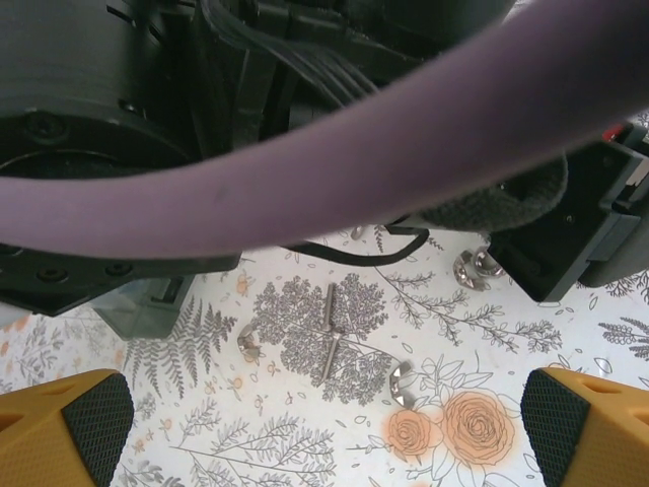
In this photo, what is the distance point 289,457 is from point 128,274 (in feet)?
0.786

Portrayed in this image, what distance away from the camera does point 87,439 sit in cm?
7.9

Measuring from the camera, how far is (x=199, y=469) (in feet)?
1.060

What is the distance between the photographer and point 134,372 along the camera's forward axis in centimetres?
39.9

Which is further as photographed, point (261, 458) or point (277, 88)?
point (261, 458)

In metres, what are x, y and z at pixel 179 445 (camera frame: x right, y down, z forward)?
(-0.125, 0.175, 0.341)

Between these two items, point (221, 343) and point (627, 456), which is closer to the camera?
point (627, 456)

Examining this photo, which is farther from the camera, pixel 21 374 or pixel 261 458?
pixel 21 374

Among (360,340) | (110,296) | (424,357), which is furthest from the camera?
(110,296)

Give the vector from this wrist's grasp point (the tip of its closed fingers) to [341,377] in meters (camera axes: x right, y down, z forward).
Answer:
(0.010, 0.060, 0.185)

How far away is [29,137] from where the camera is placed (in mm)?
67

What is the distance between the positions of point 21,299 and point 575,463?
12.6 centimetres

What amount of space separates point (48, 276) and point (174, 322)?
12.31 inches

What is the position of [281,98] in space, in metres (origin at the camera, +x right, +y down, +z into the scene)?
(-0.010, -0.033, 0.091)

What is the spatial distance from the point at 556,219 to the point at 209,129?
0.125 metres

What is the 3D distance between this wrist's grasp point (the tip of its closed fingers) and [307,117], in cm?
6.5

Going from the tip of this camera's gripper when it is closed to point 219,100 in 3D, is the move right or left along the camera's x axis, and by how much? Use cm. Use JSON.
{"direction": "left", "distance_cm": 2.7}

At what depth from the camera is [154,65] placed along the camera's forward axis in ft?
0.300

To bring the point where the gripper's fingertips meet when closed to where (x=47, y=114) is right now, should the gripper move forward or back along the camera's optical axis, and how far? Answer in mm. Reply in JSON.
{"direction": "back", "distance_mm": 28}

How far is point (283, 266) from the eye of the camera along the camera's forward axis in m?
0.332

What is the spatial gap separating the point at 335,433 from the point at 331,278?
0.108 m

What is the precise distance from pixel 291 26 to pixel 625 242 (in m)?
0.142

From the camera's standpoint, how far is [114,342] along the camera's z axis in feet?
1.410

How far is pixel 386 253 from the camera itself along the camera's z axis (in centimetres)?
28.6

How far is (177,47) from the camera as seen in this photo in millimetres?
116

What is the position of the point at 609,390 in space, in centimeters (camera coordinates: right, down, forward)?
(5.6, 2.9, 7.8)

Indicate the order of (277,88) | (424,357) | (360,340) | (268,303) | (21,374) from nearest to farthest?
1. (277,88)
2. (424,357)
3. (360,340)
4. (268,303)
5. (21,374)
